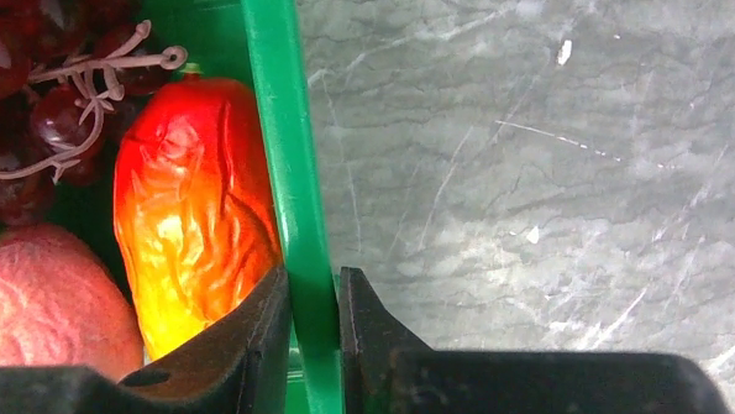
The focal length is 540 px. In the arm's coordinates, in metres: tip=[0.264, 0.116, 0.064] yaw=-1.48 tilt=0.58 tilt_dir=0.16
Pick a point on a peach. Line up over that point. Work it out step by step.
Peach: at (30, 308)
Going straight down, the gripper lands at: (318, 277)
Offset right in the picture ≈ -0.080 m
Offset up in the picture ≈ -0.008 m
Picture right, in the arm's axes = (cos(yaw), sin(yaw)) = (cos(-1.48), sin(-1.48)) = (0.091, -0.996)
Picture up, in the arm's axes = (-sin(yaw), cos(yaw)) = (0.996, 0.091)
Move = offset right × picture right + offset up × picture up = -0.080 × (0.091, -0.996) + (-0.008) × (0.996, 0.091) = (-0.015, 0.079) m
Target = tip + move = (0.264, 0.116) + (-0.015, 0.079) = (0.249, 0.195) m
Distance to move = √((-0.015)² + 0.079²) = 0.080 m
Lined up already (within 0.02 m)? 0.080 ≥ 0.02, so no
